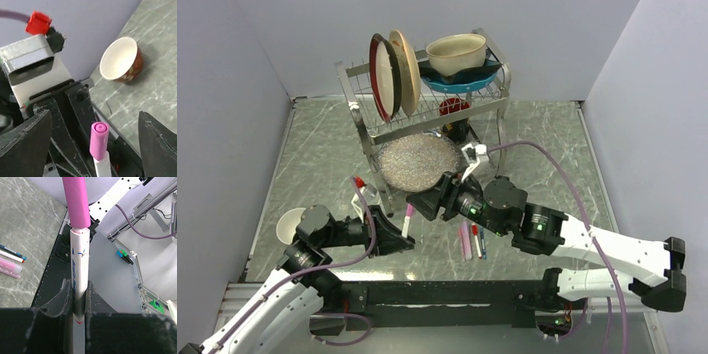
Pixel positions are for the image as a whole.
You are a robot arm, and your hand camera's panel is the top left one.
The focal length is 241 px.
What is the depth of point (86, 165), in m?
0.223
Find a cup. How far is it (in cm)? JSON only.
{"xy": [122, 59], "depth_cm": 62.5}
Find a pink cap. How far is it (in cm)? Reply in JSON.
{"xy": [99, 141], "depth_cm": 16.6}
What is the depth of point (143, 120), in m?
0.124
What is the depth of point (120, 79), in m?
0.576
